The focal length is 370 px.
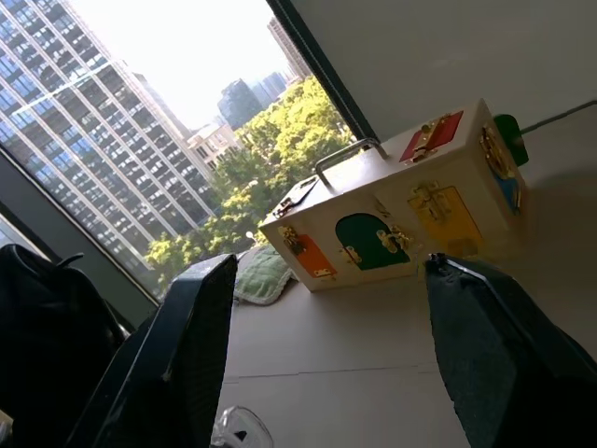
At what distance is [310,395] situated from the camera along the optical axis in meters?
0.390

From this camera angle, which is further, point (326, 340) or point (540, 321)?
point (326, 340)

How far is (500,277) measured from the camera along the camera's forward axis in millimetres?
75

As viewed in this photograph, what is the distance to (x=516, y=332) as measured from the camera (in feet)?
0.209

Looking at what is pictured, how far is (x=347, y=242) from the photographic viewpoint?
16.87 inches

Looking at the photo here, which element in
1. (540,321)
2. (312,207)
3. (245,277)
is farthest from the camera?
(245,277)

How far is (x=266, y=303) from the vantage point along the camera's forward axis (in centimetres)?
59.3

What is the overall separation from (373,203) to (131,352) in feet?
1.095

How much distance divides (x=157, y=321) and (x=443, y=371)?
69mm

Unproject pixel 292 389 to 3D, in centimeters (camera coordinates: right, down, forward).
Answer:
(0.0, 17.9, 41.4)

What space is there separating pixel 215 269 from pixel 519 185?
15.27 inches

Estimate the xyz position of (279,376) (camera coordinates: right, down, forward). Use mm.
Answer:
(-16, 178, 448)

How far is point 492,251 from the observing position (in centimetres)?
34.7

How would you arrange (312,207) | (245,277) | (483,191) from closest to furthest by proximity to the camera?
(483,191) → (312,207) → (245,277)

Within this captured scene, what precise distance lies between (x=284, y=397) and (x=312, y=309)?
13.3 centimetres

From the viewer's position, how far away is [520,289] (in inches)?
2.83

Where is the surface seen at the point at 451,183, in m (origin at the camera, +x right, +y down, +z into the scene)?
(0.137, -0.040, 0.321)

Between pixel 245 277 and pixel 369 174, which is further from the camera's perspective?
pixel 245 277

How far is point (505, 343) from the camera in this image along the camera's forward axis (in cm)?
6.4

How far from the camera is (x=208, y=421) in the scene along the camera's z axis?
0.075 metres

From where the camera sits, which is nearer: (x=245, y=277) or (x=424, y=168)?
(x=424, y=168)

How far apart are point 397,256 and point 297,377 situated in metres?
0.179
